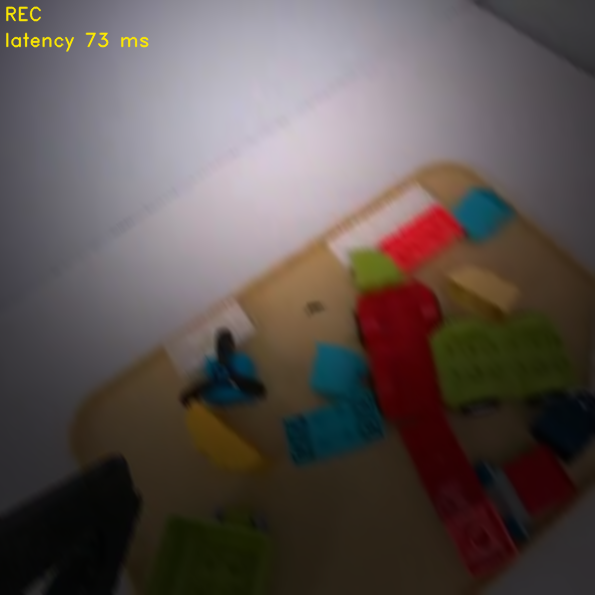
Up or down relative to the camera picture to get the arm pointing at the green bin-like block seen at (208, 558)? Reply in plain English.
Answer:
Shift down, then it points at the green bin-like block seen at (208, 558).
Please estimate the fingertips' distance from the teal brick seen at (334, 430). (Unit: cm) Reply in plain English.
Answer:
Something like 23.3 centimetres.
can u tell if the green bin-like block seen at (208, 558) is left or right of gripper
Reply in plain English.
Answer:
Left, judging by the image.
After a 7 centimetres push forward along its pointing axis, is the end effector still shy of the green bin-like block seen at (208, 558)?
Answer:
yep
